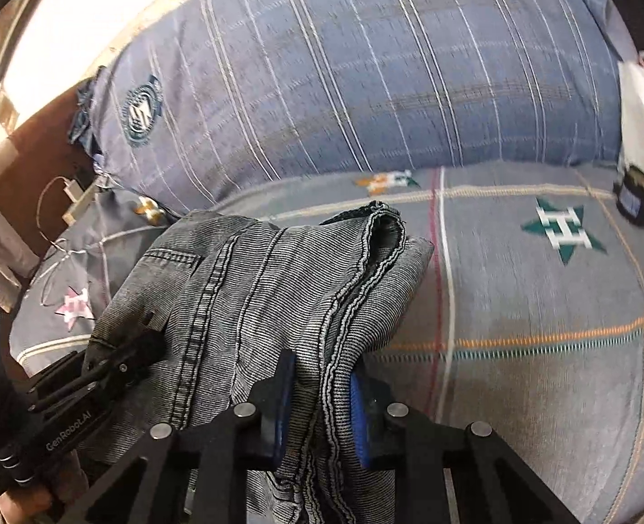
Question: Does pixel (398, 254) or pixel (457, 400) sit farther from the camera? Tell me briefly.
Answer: Pixel (457, 400) is more distant.

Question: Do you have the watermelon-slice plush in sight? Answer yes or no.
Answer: No.

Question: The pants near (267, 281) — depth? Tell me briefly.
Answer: Roughly 14.8 centimeters from the viewpoint.

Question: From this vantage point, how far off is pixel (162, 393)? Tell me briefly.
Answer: Depth: 13.5 centimeters.

